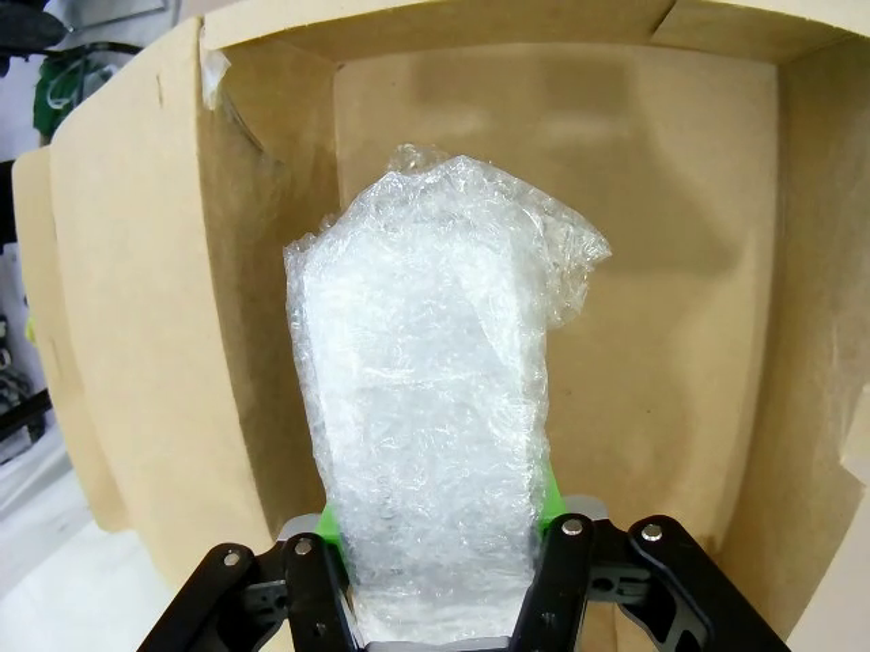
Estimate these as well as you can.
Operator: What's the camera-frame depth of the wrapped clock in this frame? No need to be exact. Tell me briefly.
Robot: 0.10 m, roughly.
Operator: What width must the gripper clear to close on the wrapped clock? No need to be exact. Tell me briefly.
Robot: Around 0.05 m, I'd say.
